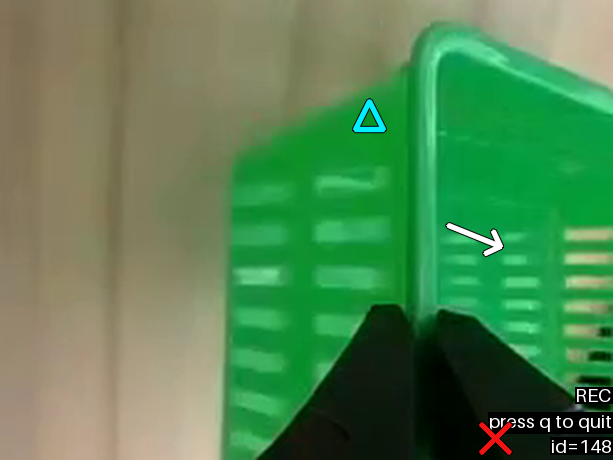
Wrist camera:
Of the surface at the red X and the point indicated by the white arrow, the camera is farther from the point indicated by the white arrow.
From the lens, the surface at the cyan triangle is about twelve centimetres away.
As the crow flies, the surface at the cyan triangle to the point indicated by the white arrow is eight centimetres.
